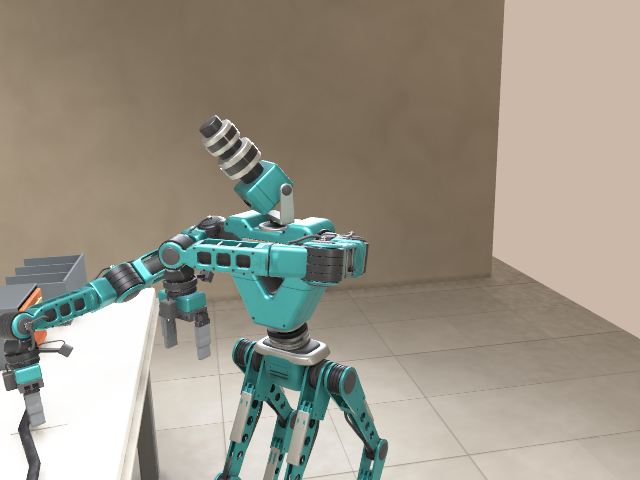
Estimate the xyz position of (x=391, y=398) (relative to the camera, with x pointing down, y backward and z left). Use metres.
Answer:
(0.791, -3.031, -0.357)

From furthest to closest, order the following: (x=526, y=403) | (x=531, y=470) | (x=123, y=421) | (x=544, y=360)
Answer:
(x=544, y=360)
(x=526, y=403)
(x=531, y=470)
(x=123, y=421)

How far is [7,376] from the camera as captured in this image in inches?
50.67

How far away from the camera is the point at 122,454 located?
1301 millimetres

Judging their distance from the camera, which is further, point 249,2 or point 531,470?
point 249,2

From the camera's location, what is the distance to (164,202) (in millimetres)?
4229

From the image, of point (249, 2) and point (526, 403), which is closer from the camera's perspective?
point (526, 403)

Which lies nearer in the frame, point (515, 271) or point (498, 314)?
point (498, 314)

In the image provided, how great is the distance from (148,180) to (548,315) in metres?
2.85

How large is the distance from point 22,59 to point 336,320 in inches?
102.95

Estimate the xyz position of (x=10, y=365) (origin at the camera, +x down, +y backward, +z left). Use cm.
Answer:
(26.7, -129.1, 65.8)

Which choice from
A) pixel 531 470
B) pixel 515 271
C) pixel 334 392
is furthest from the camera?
pixel 515 271

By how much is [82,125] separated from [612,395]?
3.52 metres

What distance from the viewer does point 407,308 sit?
4.24 meters

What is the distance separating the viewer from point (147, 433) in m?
2.37

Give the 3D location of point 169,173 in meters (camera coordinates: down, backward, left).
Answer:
(-0.458, -4.189, 1.038)

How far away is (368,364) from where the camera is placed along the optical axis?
340.5 centimetres

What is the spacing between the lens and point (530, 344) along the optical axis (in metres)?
3.61

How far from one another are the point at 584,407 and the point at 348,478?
1.26 meters

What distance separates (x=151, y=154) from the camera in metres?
4.14

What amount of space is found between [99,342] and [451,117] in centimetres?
334.1

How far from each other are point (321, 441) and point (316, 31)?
9.008ft

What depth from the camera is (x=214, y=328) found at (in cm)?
396.8
